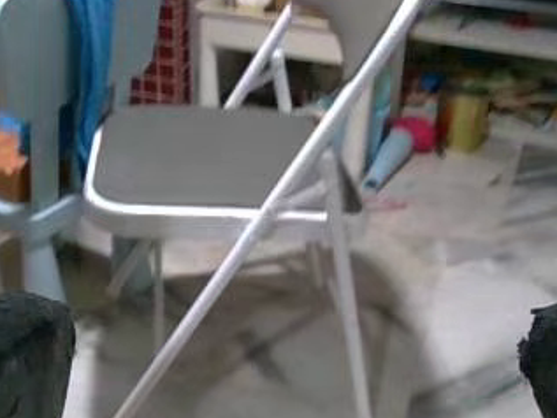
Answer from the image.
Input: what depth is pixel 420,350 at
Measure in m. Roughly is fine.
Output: Somewhere near 1.27m.
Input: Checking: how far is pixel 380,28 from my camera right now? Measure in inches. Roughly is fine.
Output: Roughly 33in from the viewpoint.
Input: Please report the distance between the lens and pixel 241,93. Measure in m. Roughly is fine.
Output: Depth: 1.22m.
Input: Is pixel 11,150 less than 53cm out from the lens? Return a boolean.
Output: false
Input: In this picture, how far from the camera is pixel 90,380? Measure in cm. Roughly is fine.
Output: 115cm or so.
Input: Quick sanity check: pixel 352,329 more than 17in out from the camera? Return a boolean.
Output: true
